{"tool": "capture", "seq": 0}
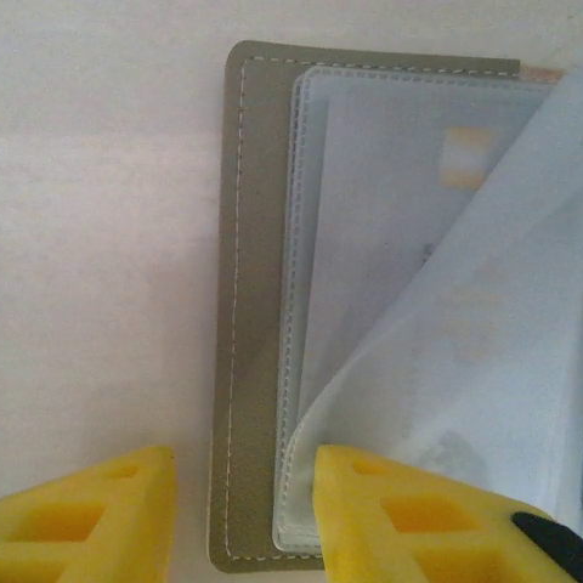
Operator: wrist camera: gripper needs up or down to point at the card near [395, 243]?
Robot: Up, as the camera sees it.
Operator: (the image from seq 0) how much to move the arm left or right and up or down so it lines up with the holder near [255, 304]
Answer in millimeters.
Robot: The offset is 2 mm to the right and 27 mm up.
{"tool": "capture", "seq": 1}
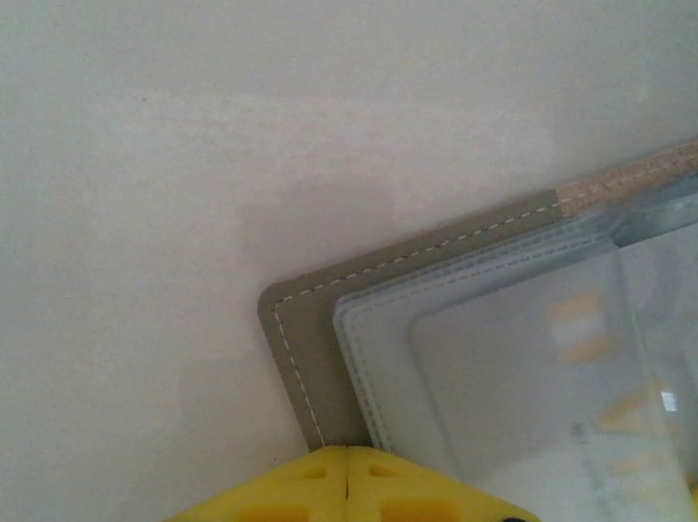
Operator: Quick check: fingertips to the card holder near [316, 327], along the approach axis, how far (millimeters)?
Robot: 11 mm in the pointing direction.
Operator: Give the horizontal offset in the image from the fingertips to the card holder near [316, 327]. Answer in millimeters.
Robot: Roughly 6 mm to the left.
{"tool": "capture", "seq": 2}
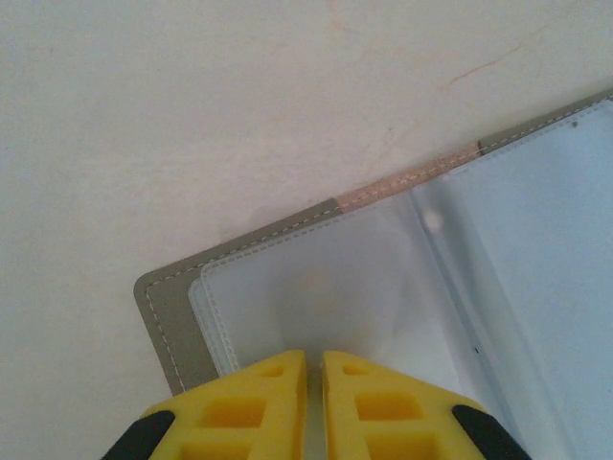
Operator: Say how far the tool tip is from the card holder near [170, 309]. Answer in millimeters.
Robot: approx 41 mm
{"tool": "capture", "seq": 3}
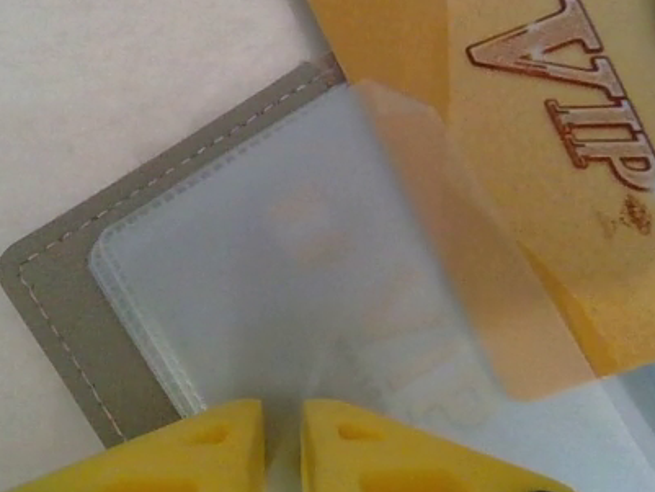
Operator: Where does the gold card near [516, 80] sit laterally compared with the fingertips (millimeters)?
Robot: Looks like 31 mm to the right.
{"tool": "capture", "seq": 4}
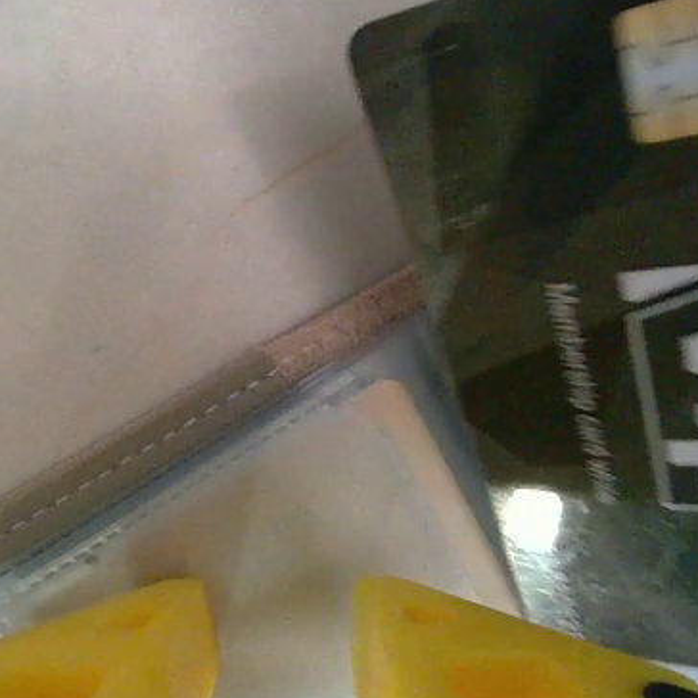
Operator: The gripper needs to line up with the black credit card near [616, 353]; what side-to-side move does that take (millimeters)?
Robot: Roughly 34 mm to the right for the black credit card near [616, 353].
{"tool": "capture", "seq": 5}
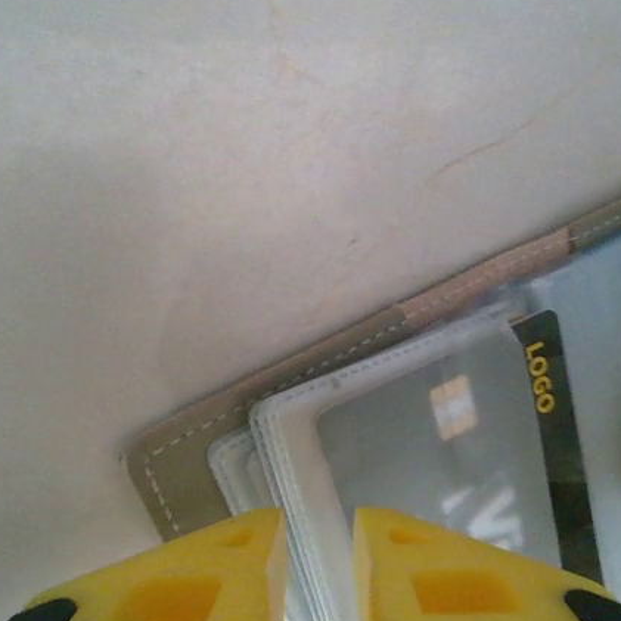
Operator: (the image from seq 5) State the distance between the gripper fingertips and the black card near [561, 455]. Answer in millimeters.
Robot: Estimated at 66 mm.
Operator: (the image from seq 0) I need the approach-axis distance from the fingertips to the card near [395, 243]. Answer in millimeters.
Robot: 24 mm.
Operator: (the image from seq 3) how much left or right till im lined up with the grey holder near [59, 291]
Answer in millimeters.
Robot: Approximately 35 mm to the left.
